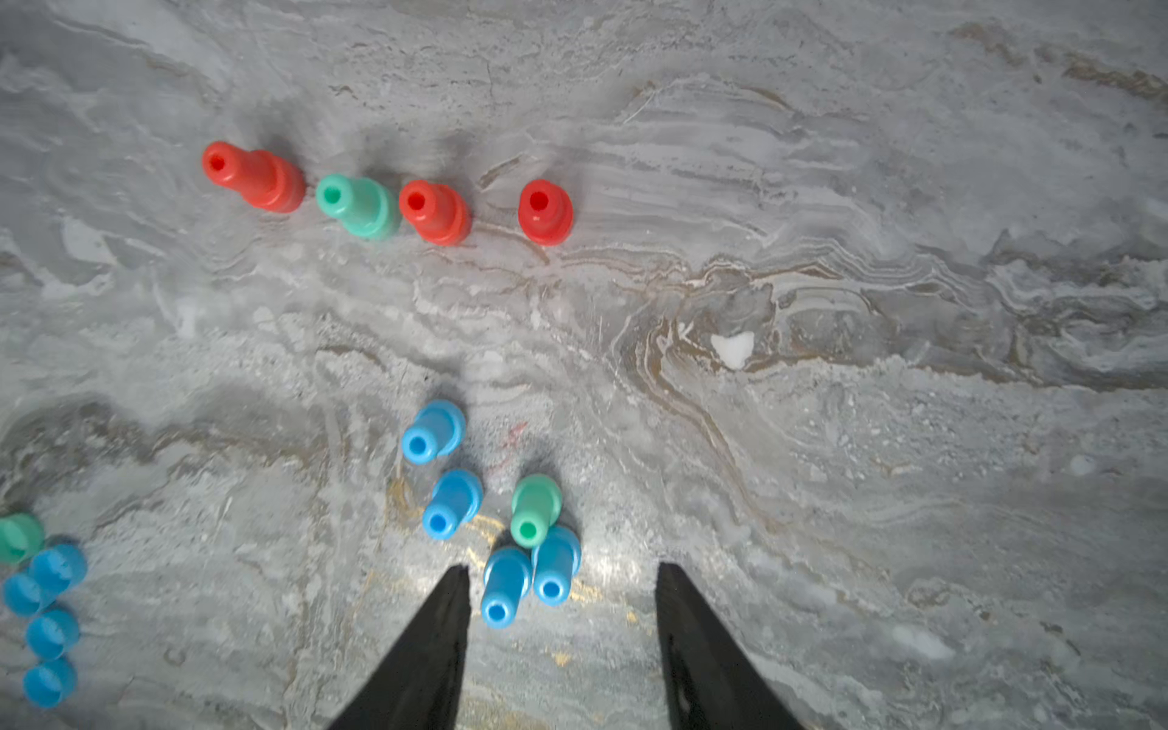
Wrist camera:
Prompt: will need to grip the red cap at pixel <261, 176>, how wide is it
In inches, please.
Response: 1.0 in

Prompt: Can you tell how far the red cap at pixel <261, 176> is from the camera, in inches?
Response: 7.6 in

